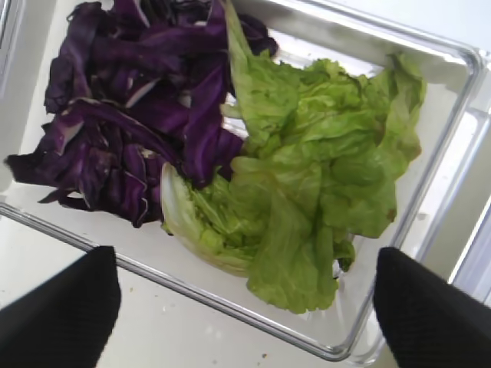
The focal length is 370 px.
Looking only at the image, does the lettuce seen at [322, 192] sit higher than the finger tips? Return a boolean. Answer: true
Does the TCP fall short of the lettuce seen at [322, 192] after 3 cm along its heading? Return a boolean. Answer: true
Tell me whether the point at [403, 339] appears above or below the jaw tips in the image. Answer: below
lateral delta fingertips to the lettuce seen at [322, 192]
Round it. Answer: 0.03 m to the right
